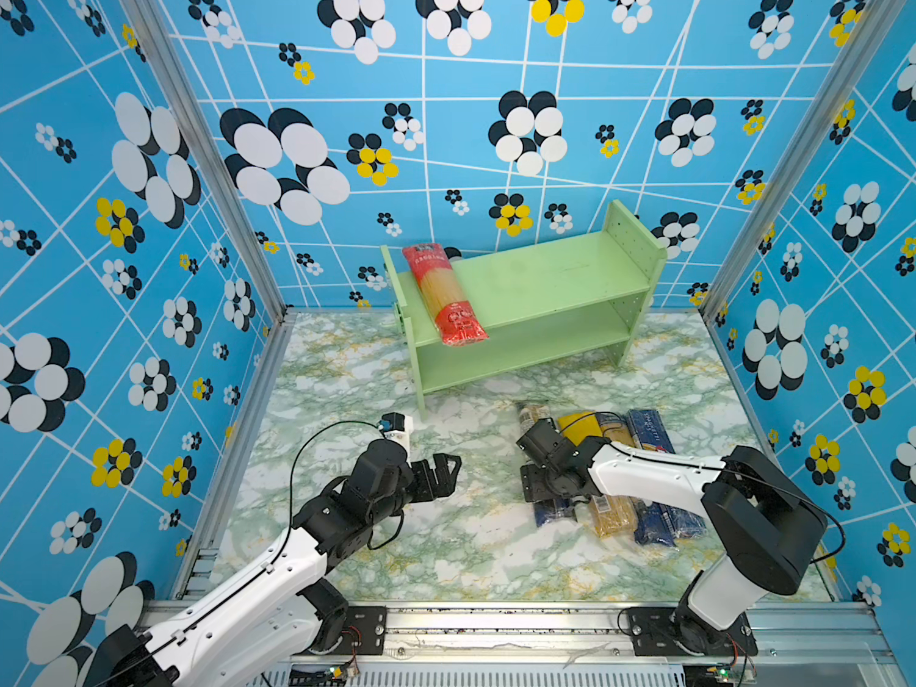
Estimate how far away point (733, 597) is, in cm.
56.3
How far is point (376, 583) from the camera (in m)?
0.804
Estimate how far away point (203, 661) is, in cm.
43.4
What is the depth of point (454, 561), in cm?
82.7
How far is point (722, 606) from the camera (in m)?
0.594
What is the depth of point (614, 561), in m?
0.821
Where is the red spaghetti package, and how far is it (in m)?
(458, 322), 0.764 m
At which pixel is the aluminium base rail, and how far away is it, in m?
(358, 651), 0.730 m
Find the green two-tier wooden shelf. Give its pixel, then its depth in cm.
(570, 298), 87.3 cm
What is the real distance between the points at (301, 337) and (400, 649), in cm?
75.6
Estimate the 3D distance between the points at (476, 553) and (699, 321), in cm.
83.7
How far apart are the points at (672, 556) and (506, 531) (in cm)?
30.5
